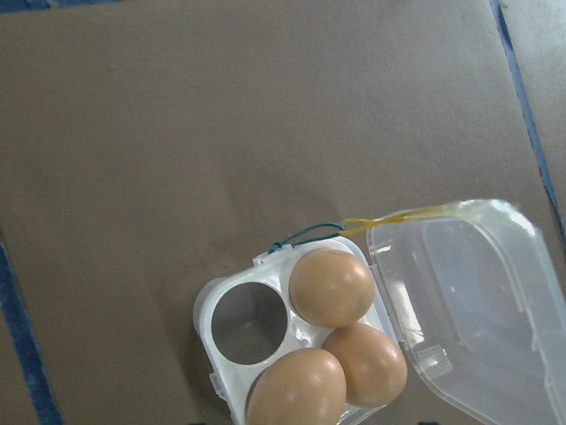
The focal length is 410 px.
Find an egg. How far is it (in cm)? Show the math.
Position in the image: (302, 390)
Edges: (255, 386), (345, 386)
Size in pixels = 345 - 255 = 90 px
Physical size ≈ 4.4 cm
Distance from the camera = focal length * physical size / size in pixels = 410 * 4.4 / 90 = 20.0 cm
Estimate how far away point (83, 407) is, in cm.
20.9
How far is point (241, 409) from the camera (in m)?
0.208
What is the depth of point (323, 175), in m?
0.274
